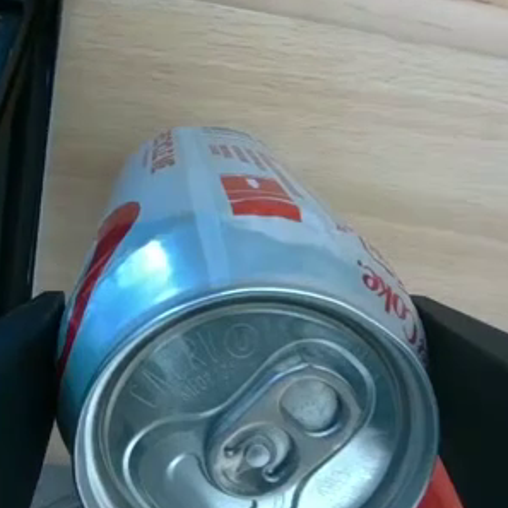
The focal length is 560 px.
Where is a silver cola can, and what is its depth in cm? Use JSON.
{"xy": [250, 414], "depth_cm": 7.8}
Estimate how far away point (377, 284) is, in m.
0.083
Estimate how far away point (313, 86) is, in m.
0.194
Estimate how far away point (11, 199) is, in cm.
21.8
